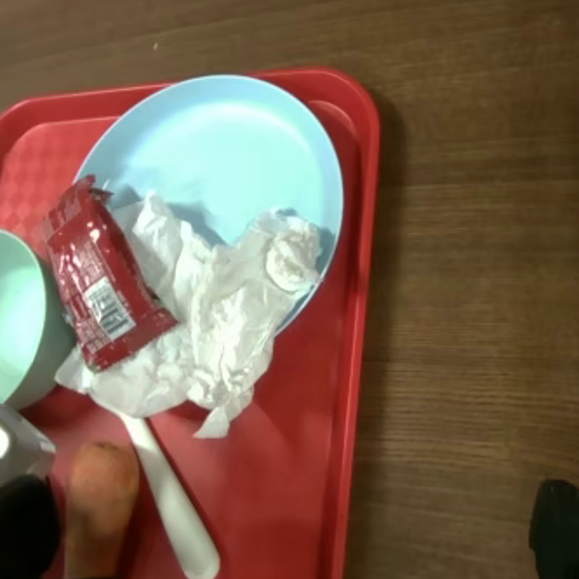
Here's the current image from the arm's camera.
To get the red wrapper more centred, should the arm rotate the camera a bit right?
no
Suppose you trimmed away the right half of the picture. Would most of the red wrapper remain?
yes
